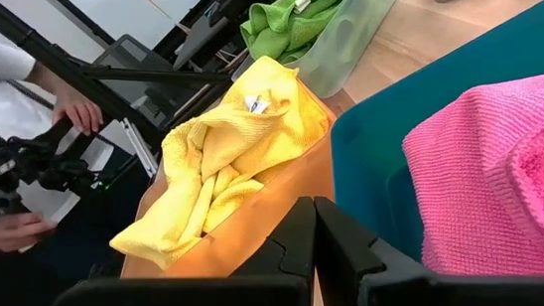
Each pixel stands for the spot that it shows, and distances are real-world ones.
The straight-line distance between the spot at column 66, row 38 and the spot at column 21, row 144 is 289.8 cm.
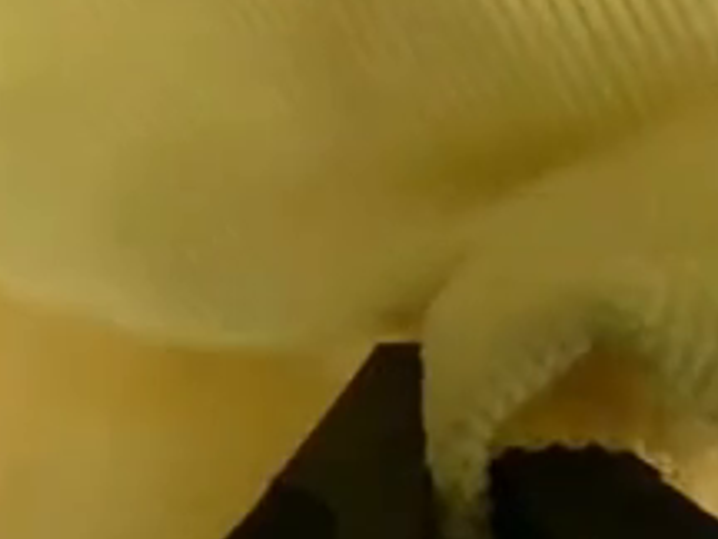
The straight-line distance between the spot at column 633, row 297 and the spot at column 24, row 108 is 8.7 cm.
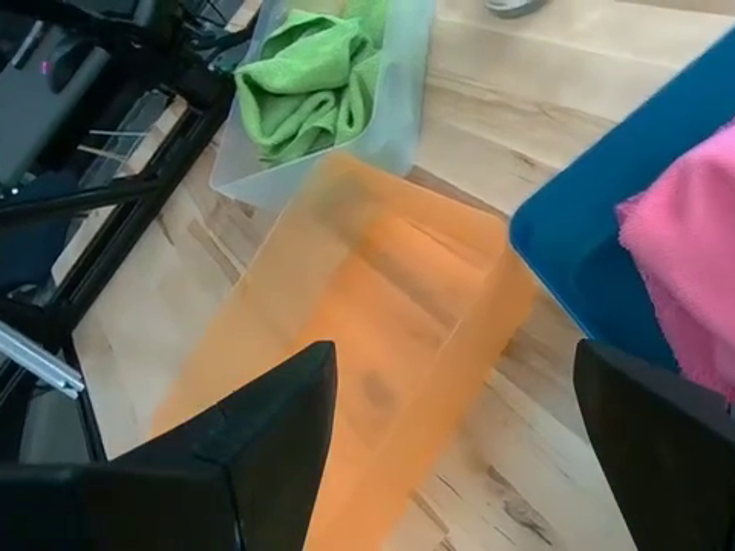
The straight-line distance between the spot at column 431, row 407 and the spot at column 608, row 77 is 25.8 cm.
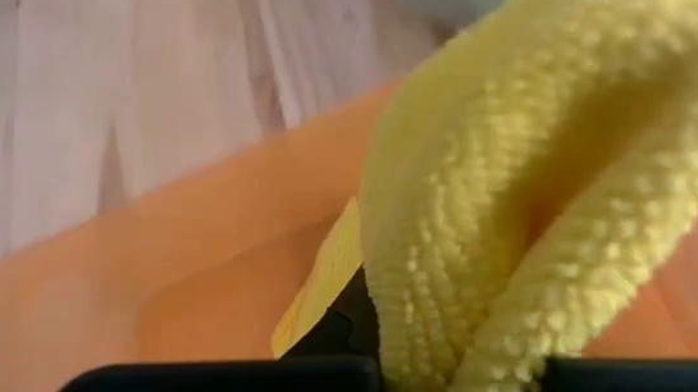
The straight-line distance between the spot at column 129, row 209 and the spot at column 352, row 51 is 15.2 cm.
